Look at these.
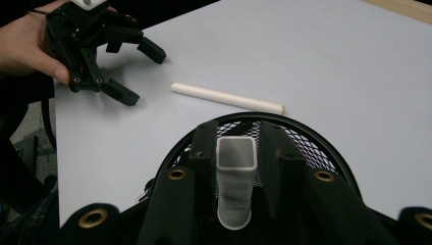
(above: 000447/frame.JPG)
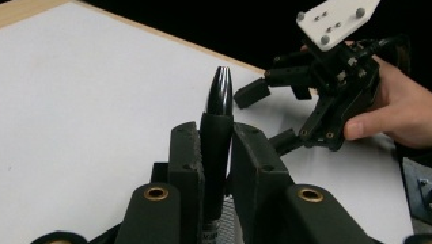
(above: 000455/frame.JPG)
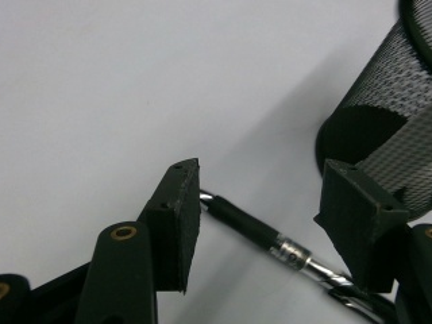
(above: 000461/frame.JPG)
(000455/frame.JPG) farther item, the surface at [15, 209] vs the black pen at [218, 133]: the surface at [15, 209]
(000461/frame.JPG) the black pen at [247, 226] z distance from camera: 151 mm
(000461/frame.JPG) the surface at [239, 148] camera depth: 183 mm
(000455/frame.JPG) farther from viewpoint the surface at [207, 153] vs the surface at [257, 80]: the surface at [257, 80]
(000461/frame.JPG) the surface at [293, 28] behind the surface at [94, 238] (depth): 84 mm
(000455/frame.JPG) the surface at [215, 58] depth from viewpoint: 423 mm
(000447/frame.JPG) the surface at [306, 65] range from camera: 279 mm
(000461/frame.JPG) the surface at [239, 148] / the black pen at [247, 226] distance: 52 mm
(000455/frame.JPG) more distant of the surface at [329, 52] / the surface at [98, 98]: the surface at [98, 98]
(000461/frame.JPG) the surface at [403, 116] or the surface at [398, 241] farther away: the surface at [403, 116]
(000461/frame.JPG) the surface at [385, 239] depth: 69 mm
